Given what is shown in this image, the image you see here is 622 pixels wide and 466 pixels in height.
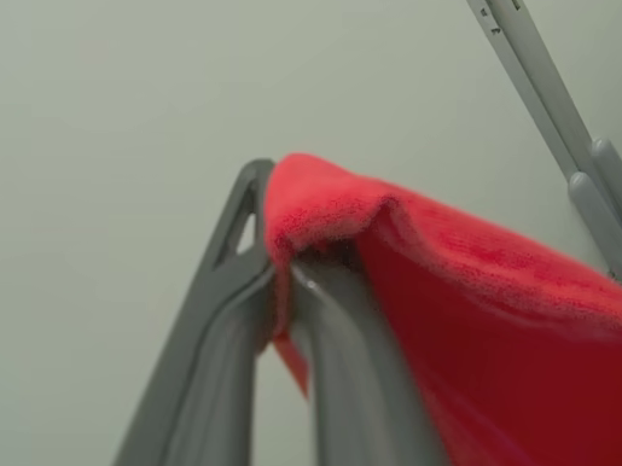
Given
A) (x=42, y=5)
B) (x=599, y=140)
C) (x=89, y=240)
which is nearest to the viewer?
(x=42, y=5)

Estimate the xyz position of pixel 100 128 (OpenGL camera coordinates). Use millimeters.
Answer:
(-171, 85, -462)

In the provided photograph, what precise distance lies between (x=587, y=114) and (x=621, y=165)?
93 mm

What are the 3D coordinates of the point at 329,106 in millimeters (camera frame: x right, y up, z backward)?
(20, 128, -588)

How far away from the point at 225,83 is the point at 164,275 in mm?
180

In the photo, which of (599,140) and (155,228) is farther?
(599,140)

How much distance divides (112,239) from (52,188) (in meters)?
0.07

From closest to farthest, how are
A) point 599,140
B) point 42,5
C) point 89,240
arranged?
1. point 42,5
2. point 89,240
3. point 599,140

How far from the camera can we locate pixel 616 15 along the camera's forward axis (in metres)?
0.83

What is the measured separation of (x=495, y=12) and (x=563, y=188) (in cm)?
25.3

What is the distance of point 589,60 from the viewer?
803mm

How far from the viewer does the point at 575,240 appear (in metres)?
0.83

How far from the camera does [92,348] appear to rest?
1.603ft

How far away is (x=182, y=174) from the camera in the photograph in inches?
20.08

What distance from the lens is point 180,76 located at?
0.49 metres

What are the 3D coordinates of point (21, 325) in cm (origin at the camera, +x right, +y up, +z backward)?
(-22.4, -7.2, -45.2)

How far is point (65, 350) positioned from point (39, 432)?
0.220 ft

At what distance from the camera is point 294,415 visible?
57.9 cm

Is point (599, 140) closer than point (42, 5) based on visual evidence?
No

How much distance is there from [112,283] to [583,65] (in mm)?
675

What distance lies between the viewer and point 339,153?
0.60 meters

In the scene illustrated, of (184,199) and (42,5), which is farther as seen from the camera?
(184,199)

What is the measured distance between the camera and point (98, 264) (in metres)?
0.48
